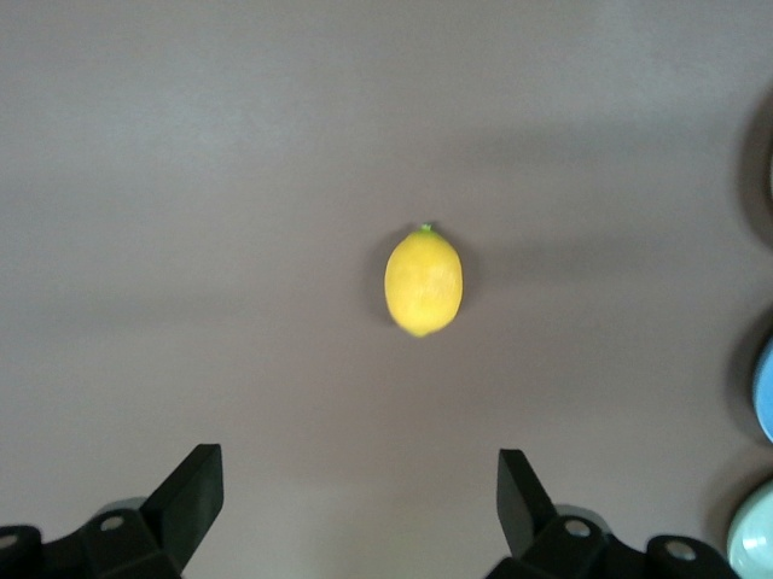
Query: Estimate the lemon's real width, not how big it looks in the image. (Unit: m) Roughly is fine.
Result: Best guess: 0.07 metres.
